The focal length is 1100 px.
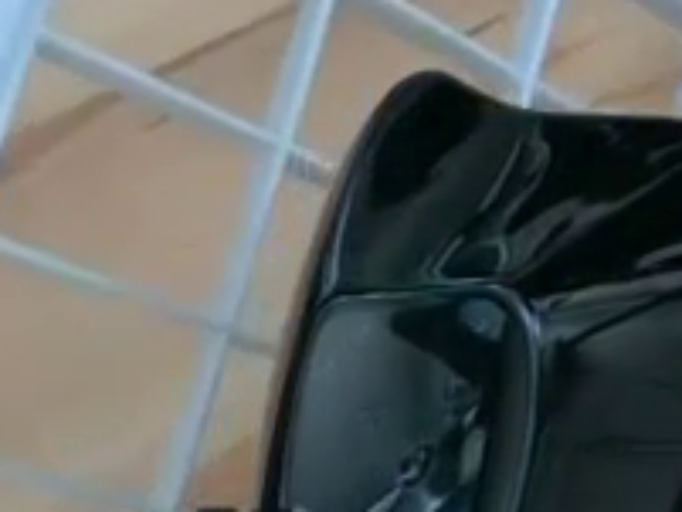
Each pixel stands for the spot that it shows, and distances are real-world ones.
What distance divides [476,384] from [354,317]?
1.6 cm

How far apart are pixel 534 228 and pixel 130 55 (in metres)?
0.186

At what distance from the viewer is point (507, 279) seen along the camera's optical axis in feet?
0.414

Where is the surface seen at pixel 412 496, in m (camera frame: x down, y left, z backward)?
(0.026, -0.007, -0.119)

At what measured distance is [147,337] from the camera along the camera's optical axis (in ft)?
0.961

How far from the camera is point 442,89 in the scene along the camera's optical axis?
125 mm

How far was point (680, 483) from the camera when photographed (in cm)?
12.6

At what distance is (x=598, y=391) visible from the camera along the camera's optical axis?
126 mm

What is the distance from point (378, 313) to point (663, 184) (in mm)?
35

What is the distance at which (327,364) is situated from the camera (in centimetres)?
11.8

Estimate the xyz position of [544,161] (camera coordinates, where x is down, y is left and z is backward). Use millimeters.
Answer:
(-10, -22, -128)

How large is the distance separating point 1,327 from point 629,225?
0.600ft

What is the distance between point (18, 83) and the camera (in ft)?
0.417

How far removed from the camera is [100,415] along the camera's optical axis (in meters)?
0.282

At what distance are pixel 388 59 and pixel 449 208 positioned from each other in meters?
0.222

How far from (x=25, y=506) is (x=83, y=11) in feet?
0.420

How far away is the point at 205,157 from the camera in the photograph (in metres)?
0.314

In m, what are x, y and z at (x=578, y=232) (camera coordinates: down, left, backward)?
(-0.002, -0.025, -0.128)
